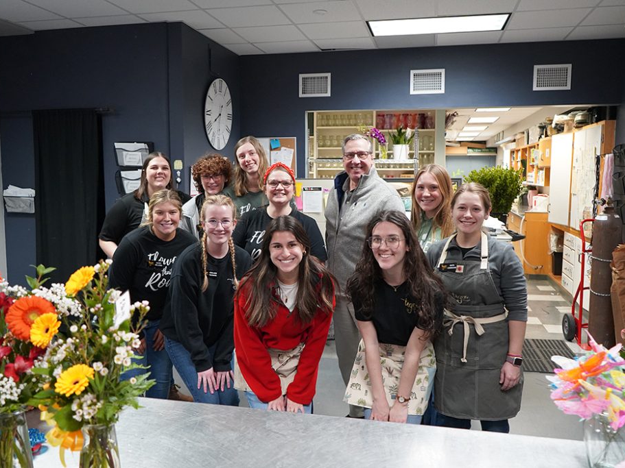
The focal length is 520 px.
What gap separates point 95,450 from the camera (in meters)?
1.02

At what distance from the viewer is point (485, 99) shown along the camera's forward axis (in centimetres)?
537

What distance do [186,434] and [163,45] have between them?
3.90m

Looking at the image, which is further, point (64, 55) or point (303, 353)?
point (64, 55)

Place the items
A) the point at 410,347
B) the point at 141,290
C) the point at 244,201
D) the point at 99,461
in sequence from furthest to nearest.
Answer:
the point at 244,201, the point at 141,290, the point at 410,347, the point at 99,461

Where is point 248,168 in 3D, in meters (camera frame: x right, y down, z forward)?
(-0.35, -0.36, 2.85)

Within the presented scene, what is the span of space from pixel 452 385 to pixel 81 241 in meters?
3.78

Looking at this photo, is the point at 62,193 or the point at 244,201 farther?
the point at 62,193

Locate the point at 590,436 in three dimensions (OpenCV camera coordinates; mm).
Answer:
(625, 457, 1191)

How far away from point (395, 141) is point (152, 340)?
14.6ft

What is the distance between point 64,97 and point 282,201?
3209 mm

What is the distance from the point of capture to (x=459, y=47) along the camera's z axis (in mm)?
5338

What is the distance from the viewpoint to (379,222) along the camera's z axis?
1959 mm

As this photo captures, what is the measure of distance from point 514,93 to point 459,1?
1702 mm

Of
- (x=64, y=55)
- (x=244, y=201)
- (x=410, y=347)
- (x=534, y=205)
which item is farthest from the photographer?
(x=534, y=205)

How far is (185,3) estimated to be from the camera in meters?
3.92

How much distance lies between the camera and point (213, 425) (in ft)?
4.69

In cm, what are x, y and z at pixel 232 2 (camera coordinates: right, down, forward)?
(-60, -174, 391)

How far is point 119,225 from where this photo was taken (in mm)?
2966

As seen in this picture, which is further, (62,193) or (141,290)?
(62,193)

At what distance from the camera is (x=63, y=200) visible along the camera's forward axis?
4700 millimetres

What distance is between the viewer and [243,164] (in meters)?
2.85

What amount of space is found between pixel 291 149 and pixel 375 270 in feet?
13.1
